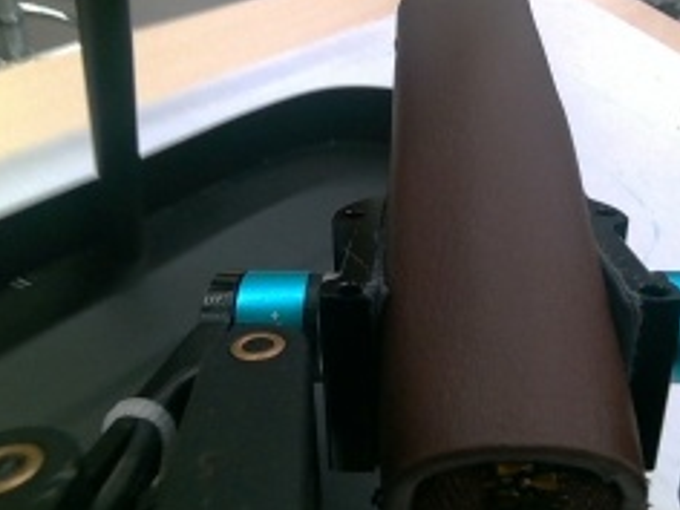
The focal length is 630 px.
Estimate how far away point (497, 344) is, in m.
0.076
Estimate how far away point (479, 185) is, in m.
0.093
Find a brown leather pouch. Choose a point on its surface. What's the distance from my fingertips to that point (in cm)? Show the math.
Where the fingertips would meet: pixel (471, 286), depth ~ 11.4 cm
Brown leather pouch: pixel (508, 439), depth ~ 6.8 cm
Ahead = object depth - fingertip depth = 6.8 - 11.4 = -4.6 cm
Right of the fingertips ~ 0.0 cm
Down from the fingertips ~ 1.4 cm
Straight-line distance = sqrt(ahead**2 + right**2 + down**2) = sqrt((-4.6)**2 + 0.0**2 + 1.4**2) = 4.8 cm
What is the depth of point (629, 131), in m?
0.363
